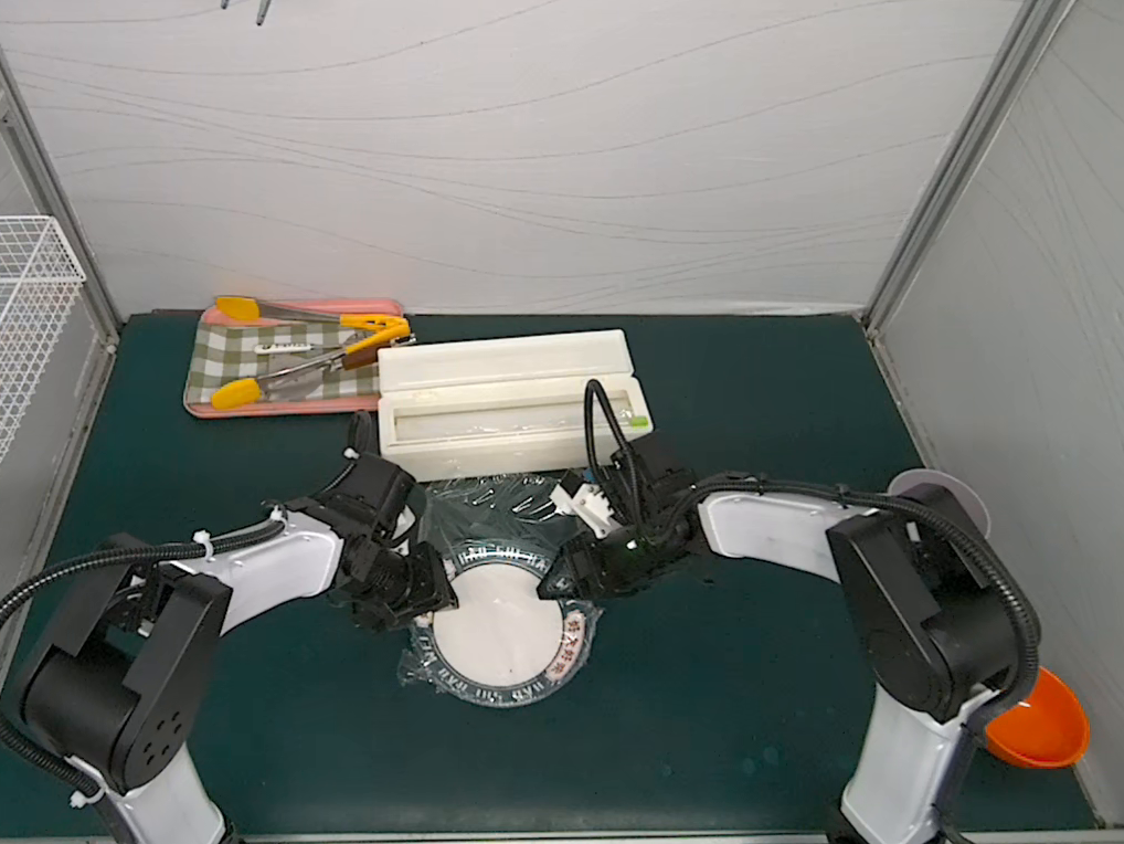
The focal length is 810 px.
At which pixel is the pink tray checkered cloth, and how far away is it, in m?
(288, 360), 1.172 m
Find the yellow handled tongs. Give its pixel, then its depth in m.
(361, 338), 1.164 m
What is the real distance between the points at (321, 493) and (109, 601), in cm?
29.1
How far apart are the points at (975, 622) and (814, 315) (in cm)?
85.1
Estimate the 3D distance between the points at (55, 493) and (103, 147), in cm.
45.9
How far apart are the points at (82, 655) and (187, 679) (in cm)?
6.6
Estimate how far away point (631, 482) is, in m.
0.812
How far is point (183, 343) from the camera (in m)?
1.179
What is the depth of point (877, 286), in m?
1.237
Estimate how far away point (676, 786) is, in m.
0.813
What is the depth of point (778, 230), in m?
1.167
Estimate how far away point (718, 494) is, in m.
0.696
